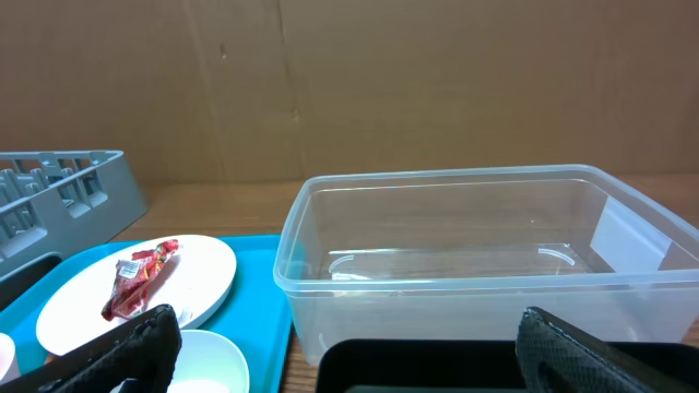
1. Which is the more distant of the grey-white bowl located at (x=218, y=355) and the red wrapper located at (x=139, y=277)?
the red wrapper
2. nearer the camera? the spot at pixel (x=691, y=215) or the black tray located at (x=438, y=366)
the black tray located at (x=438, y=366)
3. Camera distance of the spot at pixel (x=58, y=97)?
~620mm
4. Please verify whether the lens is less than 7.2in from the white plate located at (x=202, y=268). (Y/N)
N
